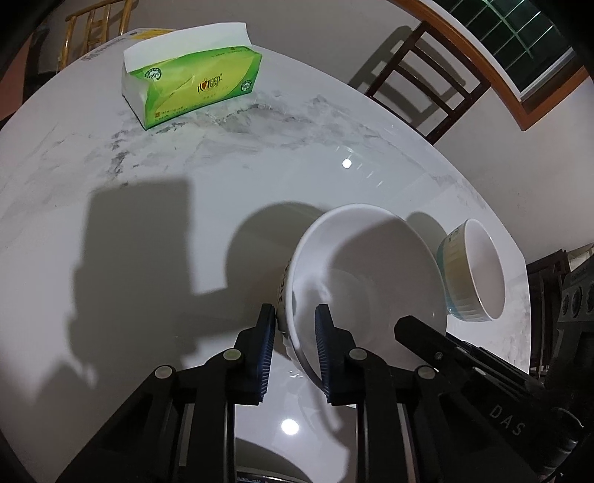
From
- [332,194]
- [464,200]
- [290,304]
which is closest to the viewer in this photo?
[290,304]

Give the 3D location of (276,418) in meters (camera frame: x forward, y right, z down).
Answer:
(0.125, -0.013, 0.113)

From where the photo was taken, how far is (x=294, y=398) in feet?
0.442

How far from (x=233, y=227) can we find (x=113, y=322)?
11.1 cm

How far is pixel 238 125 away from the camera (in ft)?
0.653

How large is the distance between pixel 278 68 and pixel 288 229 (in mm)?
287

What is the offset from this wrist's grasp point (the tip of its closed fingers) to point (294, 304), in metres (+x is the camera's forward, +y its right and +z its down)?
(0.025, -0.001, 0.002)

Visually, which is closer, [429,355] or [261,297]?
[429,355]

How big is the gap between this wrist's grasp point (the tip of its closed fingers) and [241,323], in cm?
3.9

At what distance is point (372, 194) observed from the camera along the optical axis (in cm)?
23.1

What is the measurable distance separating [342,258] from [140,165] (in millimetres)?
180

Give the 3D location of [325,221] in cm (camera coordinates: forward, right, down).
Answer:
(11.5, 1.5, -1.6)

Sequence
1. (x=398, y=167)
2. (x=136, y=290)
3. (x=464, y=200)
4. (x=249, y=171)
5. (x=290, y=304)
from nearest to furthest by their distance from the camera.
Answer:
(x=290, y=304) < (x=136, y=290) < (x=249, y=171) < (x=398, y=167) < (x=464, y=200)

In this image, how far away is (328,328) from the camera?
97 millimetres

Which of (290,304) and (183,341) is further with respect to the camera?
(183,341)

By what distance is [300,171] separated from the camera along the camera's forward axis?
0.673 ft

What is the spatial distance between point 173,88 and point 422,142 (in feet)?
1.361

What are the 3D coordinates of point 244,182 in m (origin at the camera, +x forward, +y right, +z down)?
(0.178, -0.043, -0.057)

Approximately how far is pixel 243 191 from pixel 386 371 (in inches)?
6.23

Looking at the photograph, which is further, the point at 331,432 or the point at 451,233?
the point at 451,233

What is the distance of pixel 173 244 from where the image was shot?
14.2 centimetres

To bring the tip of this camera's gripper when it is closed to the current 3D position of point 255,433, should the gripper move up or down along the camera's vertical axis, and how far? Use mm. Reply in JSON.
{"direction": "down", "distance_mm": 87}

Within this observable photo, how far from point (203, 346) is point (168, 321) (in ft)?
0.091

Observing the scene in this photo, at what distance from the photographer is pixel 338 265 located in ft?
0.539

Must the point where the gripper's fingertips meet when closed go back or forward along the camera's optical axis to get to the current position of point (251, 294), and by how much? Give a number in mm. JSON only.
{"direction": "forward", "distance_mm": 20}

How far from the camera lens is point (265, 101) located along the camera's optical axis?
22.7 centimetres

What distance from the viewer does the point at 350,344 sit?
0.278 ft
